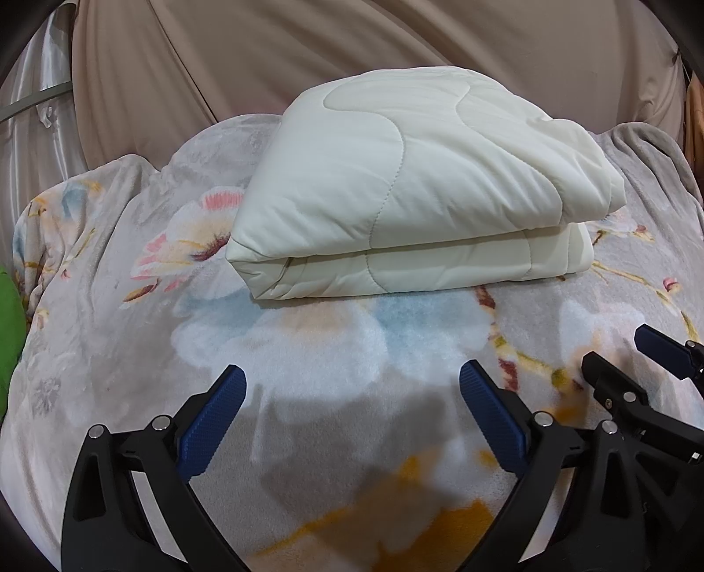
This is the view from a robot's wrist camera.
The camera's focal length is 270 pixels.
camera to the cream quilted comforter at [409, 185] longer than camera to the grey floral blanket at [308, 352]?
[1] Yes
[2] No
[2] No
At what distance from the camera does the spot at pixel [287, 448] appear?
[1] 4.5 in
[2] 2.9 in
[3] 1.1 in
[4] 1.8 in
[1] 4.5 in
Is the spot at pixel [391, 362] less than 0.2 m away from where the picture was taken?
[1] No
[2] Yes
[2] Yes
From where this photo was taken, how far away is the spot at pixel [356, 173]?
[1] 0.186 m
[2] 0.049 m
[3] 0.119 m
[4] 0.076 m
[3] 0.119 m
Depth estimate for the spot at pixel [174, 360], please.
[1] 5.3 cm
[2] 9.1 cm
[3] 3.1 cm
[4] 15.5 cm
[4] 15.5 cm
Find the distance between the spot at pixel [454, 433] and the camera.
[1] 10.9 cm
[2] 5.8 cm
[1] 10.9 cm
